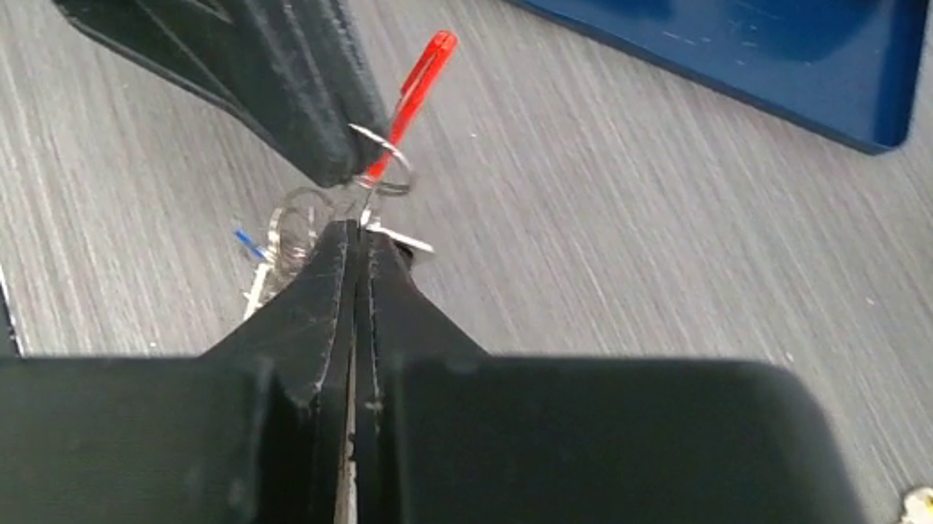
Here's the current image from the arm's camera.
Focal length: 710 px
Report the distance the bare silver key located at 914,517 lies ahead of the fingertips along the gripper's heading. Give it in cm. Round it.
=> About 1 cm along the axis.
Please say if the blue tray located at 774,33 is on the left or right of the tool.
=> Right for the blue tray located at 774,33.
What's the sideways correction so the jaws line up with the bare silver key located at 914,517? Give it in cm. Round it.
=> 29 cm right or so.
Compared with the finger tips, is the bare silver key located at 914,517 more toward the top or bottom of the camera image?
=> The bare silver key located at 914,517 is nearer the bottom of the camera image than the finger tips.
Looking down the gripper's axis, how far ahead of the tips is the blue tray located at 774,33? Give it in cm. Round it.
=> Approx. 26 cm.
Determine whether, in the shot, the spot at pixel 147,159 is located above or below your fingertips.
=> The spot at pixel 147,159 appears above the fingertips in the shot.
